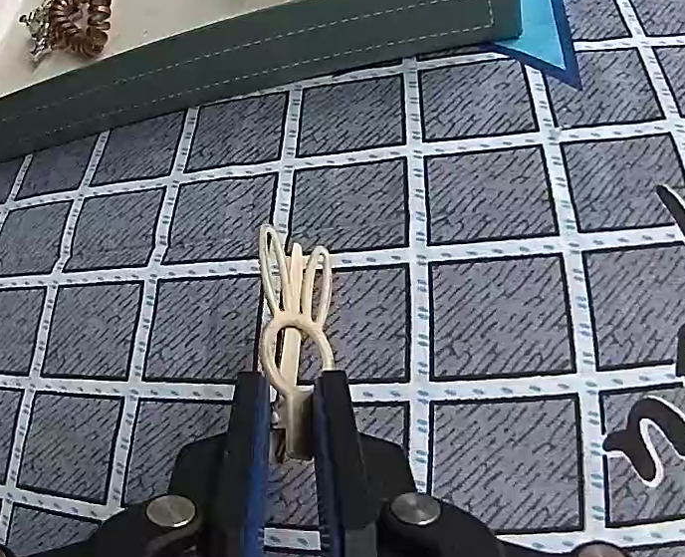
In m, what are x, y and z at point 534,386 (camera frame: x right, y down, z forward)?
(0.048, 0.027, 0.148)

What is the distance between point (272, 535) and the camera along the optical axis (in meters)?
0.146

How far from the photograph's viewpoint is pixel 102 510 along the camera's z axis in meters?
0.160

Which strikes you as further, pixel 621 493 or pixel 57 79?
pixel 57 79

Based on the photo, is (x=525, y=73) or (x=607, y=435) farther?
(x=525, y=73)

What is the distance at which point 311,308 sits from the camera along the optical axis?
0.481ft

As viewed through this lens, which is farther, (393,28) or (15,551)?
(393,28)

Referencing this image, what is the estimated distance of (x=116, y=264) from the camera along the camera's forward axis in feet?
0.660

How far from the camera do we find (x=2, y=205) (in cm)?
23.7

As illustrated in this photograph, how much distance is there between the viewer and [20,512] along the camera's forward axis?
16.6cm

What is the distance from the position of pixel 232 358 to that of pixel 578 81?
143 millimetres

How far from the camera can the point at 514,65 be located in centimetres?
19.6

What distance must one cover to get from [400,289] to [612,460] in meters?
0.074

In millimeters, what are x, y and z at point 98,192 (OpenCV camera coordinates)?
(-94, -32, 222)

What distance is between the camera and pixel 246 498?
8.0cm

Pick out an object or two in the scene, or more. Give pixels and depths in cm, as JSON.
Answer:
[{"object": "cream hair clip", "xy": [293, 316], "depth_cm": 14.1}]

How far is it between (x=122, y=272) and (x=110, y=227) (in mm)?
22

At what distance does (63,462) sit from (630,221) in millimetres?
183
